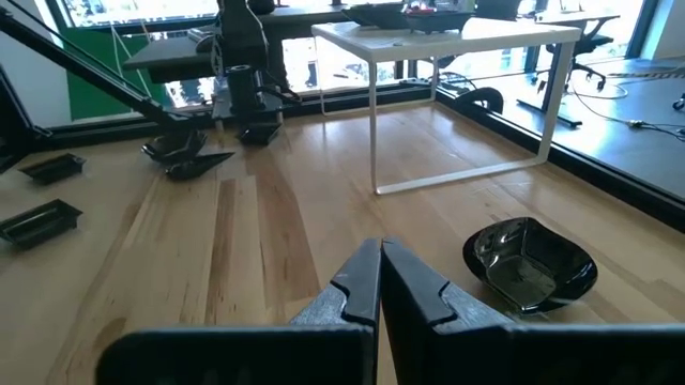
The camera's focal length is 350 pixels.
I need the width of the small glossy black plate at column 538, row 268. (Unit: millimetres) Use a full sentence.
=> To grasp the small glossy black plate at column 538, row 268, the gripper must open about 78 mm.
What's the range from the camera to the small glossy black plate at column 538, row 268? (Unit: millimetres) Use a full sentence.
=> Seen from the camera, the small glossy black plate at column 538, row 268 lies at a depth of 267 mm.
